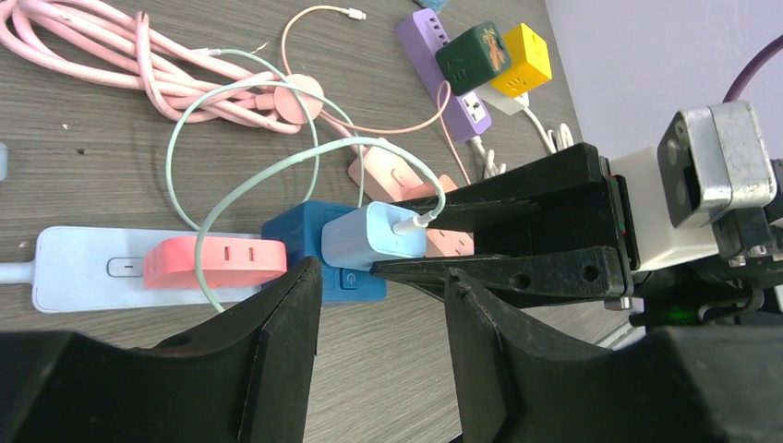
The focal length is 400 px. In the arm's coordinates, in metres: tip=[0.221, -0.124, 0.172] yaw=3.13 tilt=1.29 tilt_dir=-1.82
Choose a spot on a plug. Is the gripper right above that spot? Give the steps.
Plug: at (363, 242)
Where the gripper would land: (225, 310)
Error right in the image: about 0.021 m
Error up in the image: about 0.024 m
Image right, in the arm's axes = (cos(yaw), sin(yaw)) = (cos(3.13), sin(3.13)) = (-1.000, 0.012)
Image up, in the arm's axes = (-sin(yaw), cos(yaw)) = (-0.012, -1.000)
Move = error right * image right + error up * image up = 0.021 * (-1.000, 0.012) + 0.024 * (-0.012, -1.000) = (-0.021, -0.024) m
Target = tip + move = (0.221, -0.124) + (-0.021, -0.024) = (0.200, -0.148) m
Distance to move = sqrt((-0.021)^2 + (-0.024)^2) = 0.032 m
Lined up (within 0.02 m)? 0.032 >= 0.02, so no
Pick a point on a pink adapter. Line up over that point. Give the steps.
Pink adapter: at (243, 262)
Where the gripper would land: (225, 310)
Error right in the image: about -0.023 m, after correcting for the viewing angle (in raw pixels, the point is right of the landing spot)
Error up in the image: about 0.015 m
Image right, in the arm's axes = (cos(yaw), sin(yaw)) = (cos(3.13), sin(3.13)) = (-1.000, 0.012)
Image up, in the arm's axes = (-sin(yaw), cos(yaw)) = (-0.012, -1.000)
Move = error right * image right + error up * image up = -0.023 * (-1.000, 0.012) + 0.015 * (-0.012, -1.000) = (0.023, -0.015) m
Target = tip + move = (0.221, -0.124) + (0.023, -0.015) = (0.244, -0.139) m
Distance to move = sqrt(0.023^2 + (-0.015)^2) = 0.027 m
Lined up already (within 0.02 m)? 0.027 >= 0.02, so no
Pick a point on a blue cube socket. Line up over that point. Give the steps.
Blue cube socket: at (352, 286)
Where the gripper would land: (225, 310)
Error right in the image: about 0.041 m
Error up in the image: about 0.009 m
Image right, in the arm's axes = (cos(yaw), sin(yaw)) = (cos(3.13), sin(3.13)) = (-1.000, 0.012)
Image up, in the arm's axes = (-sin(yaw), cos(yaw)) = (-0.012, -1.000)
Move = error right * image right + error up * image up = 0.041 * (-1.000, 0.012) + 0.009 * (-0.012, -1.000) = (-0.041, -0.009) m
Target = tip + move = (0.221, -0.124) + (-0.041, -0.009) = (0.180, -0.133) m
Distance to move = sqrt((-0.041)^2 + (-0.009)^2) = 0.042 m
Lined up already (within 0.02 m)? 0.042 >= 0.02, so no
